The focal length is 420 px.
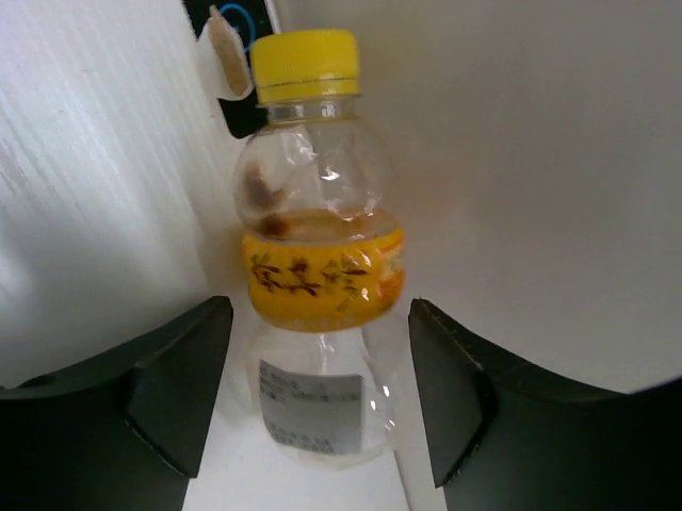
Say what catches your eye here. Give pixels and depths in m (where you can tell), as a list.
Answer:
- dark fixture [247,117]: 0.146 m
- clear bottle [320,267]

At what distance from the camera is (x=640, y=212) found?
14.6cm

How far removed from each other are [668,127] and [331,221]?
110mm

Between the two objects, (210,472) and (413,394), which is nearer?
(210,472)

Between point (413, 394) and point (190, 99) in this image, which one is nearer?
point (190, 99)

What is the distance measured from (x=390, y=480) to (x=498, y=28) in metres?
0.274

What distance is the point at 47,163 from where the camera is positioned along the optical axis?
0.100m

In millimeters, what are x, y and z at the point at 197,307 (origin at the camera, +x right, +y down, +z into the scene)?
(-43, 15, 132)

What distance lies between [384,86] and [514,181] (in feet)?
0.220

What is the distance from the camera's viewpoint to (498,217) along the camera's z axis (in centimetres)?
17.9

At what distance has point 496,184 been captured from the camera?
17.2 cm

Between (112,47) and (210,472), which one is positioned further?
(210,472)

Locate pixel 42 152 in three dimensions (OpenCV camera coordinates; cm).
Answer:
(-7.0, -2.6, 9.9)

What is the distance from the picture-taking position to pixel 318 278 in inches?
4.86

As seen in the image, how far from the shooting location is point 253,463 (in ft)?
0.573

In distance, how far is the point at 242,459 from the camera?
16.9 centimetres

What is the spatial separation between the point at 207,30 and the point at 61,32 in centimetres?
4.3

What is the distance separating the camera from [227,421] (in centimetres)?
15.9
